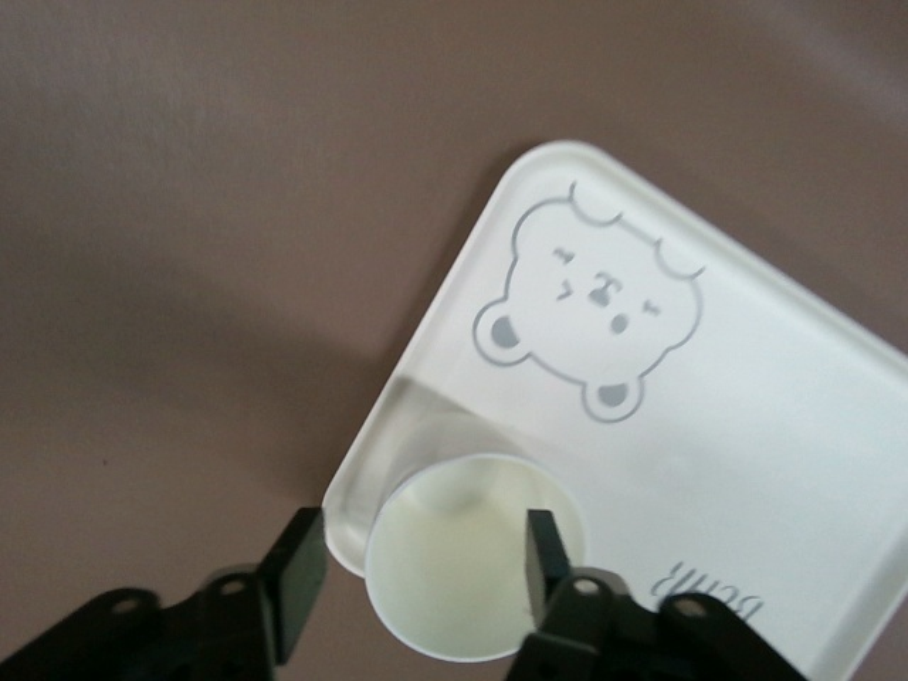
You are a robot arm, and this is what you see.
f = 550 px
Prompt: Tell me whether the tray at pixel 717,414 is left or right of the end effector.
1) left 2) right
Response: 2

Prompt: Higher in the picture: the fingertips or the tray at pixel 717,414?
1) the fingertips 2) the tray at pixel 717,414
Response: 2

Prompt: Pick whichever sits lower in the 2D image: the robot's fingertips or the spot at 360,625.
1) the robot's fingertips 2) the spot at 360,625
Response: 2

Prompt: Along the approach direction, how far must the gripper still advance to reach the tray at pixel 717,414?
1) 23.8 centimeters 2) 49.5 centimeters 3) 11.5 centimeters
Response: 3

